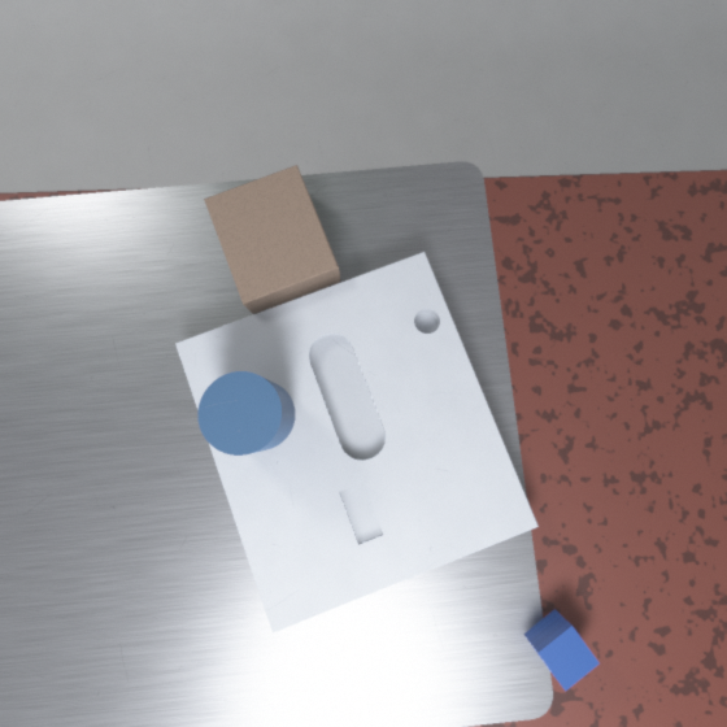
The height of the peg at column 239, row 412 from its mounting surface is 5 cm.
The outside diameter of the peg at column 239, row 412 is 4 cm.
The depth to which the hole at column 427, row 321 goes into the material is 1 cm.
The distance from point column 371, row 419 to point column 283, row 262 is 12 cm.
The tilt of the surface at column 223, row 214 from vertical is 90 degrees.
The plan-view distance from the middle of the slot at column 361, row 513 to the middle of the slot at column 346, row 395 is 7 cm.
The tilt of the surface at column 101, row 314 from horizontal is 0 degrees.
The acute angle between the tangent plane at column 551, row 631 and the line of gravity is 0 degrees.
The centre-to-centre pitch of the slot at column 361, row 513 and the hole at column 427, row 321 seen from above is 13 cm.
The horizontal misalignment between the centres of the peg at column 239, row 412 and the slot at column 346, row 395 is 6 cm.
